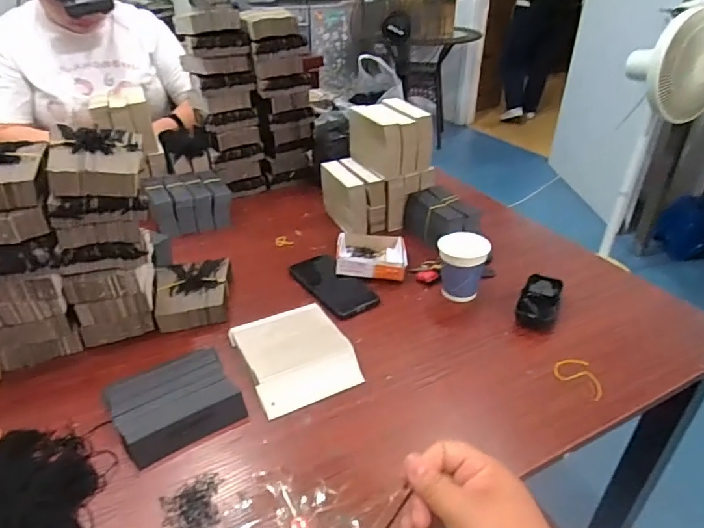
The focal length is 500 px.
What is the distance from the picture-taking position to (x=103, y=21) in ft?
4.083

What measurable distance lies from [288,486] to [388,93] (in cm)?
84.4

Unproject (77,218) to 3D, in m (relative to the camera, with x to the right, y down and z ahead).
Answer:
(-0.329, -0.055, 0.595)

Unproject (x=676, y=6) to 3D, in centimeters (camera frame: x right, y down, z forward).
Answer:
(111.4, -88.3, 170.4)

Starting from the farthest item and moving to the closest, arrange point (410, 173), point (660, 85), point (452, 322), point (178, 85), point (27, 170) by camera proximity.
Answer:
point (660, 85)
point (178, 85)
point (410, 173)
point (452, 322)
point (27, 170)

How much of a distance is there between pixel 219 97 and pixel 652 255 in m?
2.286

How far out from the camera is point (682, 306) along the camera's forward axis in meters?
0.747

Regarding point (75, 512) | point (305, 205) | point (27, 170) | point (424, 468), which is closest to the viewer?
point (424, 468)

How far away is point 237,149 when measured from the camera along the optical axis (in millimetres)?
1039

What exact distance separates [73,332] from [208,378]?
21.8cm

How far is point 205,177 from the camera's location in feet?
3.401

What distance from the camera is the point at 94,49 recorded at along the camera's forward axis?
4.082 ft

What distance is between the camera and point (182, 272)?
774 mm

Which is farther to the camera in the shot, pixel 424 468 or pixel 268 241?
pixel 268 241

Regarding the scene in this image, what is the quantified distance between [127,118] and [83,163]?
0.436 meters

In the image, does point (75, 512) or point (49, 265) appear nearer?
point (75, 512)

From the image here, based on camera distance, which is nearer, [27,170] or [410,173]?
[27,170]

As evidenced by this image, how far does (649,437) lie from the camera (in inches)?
31.74

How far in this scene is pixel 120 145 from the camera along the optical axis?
637mm

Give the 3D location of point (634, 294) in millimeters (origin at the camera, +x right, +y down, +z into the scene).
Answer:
(428, 46, 750)

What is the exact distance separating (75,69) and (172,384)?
1001 mm

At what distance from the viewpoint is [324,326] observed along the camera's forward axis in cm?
66.7

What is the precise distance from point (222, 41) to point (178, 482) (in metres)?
0.764
